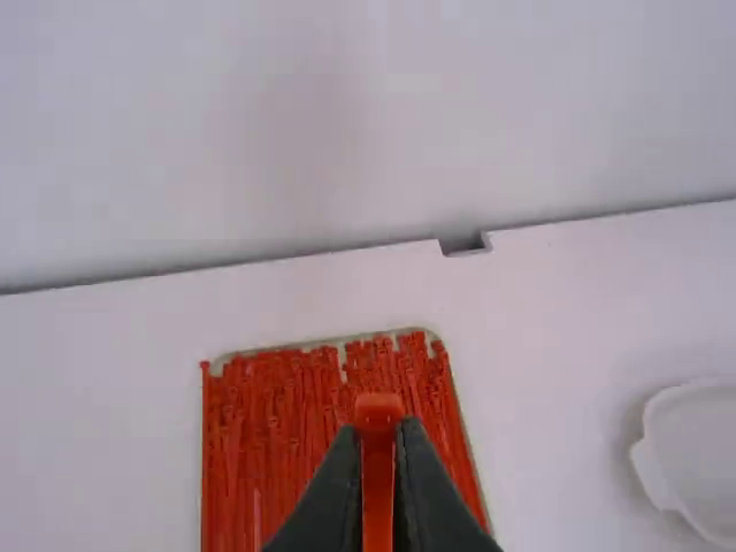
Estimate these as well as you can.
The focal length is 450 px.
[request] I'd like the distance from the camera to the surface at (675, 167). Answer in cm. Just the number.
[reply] 59.1
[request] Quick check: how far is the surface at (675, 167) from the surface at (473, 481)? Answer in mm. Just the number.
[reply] 487
